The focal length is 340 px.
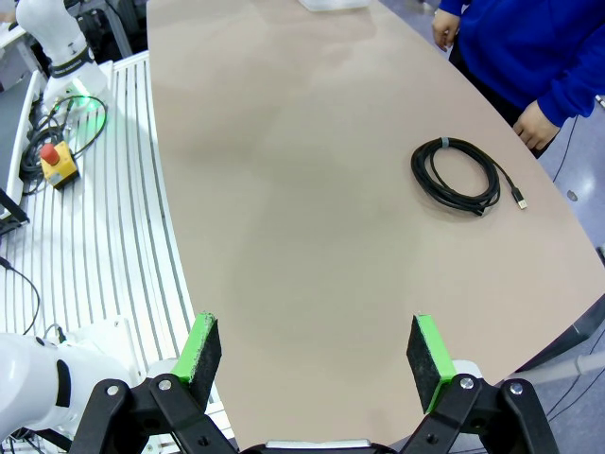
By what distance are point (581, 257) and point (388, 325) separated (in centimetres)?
35.3

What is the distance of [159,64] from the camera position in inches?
24.25

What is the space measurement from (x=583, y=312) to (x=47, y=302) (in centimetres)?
92.9

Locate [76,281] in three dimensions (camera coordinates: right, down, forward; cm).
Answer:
(-43.4, 9.1, 55.0)

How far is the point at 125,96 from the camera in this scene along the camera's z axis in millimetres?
793

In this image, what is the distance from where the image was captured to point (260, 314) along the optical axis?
386 mm

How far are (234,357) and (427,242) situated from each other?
0.278 metres

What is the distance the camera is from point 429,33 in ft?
7.462

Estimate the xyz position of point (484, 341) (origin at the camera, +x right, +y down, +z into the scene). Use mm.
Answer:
(223, 133, 365)

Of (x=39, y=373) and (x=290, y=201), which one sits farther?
(x=290, y=201)

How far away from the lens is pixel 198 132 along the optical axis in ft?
1.695

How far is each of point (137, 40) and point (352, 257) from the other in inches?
87.04

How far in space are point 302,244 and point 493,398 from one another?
34.8 centimetres

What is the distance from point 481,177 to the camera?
1.564 feet

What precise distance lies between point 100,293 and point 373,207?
49.2cm

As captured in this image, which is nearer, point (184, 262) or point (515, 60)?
point (184, 262)

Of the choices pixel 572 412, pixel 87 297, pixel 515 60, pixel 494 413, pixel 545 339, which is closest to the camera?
pixel 494 413

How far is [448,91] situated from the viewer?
1.868 ft

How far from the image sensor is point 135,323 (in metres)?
0.518

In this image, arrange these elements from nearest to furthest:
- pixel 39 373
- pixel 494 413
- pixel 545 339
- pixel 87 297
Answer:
pixel 494 413
pixel 39 373
pixel 545 339
pixel 87 297

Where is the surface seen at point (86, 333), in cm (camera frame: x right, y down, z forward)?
(-37.7, 17.4, 49.5)

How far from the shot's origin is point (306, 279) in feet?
1.332

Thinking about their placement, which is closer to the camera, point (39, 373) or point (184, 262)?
point (39, 373)
